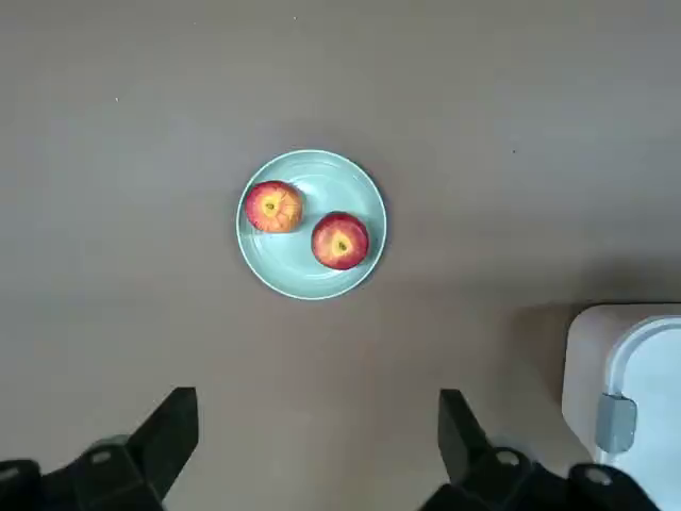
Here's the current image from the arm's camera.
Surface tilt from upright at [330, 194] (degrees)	88 degrees
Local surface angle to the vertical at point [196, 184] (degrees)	90 degrees
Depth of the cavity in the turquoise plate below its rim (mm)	20 millimeters
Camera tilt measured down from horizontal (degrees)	81 degrees
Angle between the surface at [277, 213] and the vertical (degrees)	86 degrees
